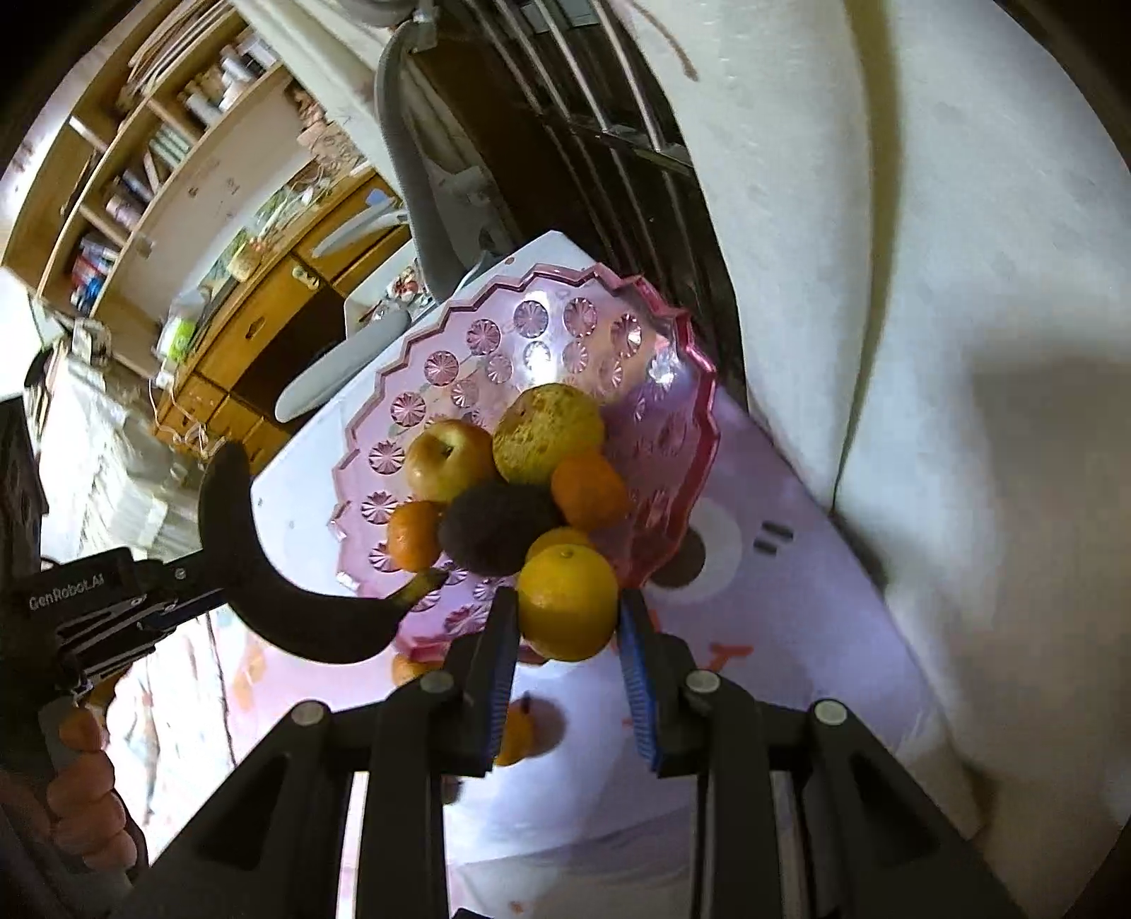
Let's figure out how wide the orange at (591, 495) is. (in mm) I'd say 37 mm.
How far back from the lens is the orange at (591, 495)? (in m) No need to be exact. Roughly 0.22 m.
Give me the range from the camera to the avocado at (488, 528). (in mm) Close to 238 mm.
